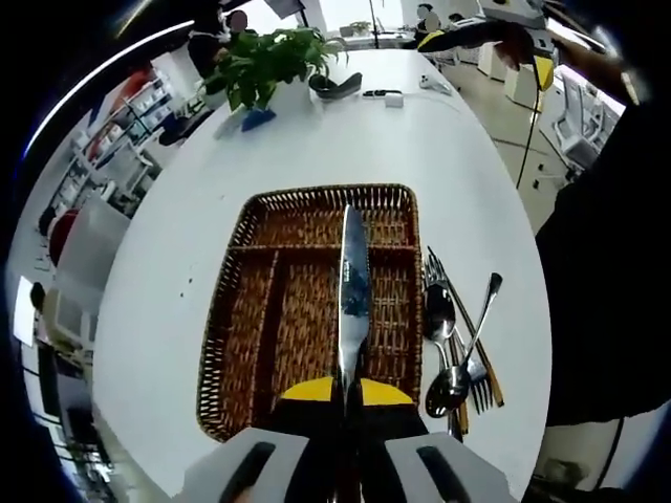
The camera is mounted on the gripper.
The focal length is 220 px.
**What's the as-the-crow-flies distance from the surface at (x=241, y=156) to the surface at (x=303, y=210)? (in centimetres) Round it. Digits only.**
33

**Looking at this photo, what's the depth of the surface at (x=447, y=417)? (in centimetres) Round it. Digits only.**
20

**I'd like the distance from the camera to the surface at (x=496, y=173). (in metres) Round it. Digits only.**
0.33

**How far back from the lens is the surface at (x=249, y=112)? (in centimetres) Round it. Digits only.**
54

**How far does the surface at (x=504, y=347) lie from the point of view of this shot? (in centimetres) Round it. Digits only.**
21

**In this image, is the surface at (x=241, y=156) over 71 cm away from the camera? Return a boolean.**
False

